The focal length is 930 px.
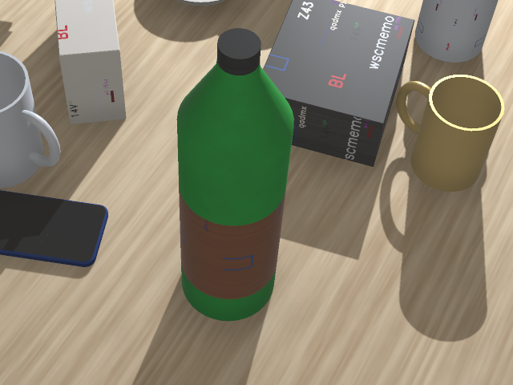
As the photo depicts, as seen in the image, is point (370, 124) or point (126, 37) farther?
point (126, 37)

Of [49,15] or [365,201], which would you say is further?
[49,15]

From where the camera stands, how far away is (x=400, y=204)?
3.120 ft

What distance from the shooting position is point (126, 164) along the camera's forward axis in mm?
964

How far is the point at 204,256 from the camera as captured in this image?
2.566ft

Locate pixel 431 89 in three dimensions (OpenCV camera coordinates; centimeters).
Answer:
(17.2, -10.1, 91.5)

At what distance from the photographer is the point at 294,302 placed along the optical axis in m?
0.88

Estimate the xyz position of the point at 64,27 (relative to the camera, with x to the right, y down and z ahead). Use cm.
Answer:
(-19.2, -16.5, 93.3)

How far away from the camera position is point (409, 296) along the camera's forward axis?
2.908 feet

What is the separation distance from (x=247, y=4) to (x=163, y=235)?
34.5cm

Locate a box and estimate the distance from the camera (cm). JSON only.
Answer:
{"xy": [339, 74], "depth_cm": 95.9}

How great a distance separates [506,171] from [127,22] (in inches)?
18.15

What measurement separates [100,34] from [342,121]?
0.842 ft

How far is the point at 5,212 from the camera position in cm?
91.1

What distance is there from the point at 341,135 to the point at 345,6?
16.1 centimetres

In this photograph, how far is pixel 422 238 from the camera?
0.93m

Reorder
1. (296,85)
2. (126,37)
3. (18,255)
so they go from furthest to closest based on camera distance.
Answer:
1. (126,37)
2. (296,85)
3. (18,255)

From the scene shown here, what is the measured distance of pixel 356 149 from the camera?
0.96m
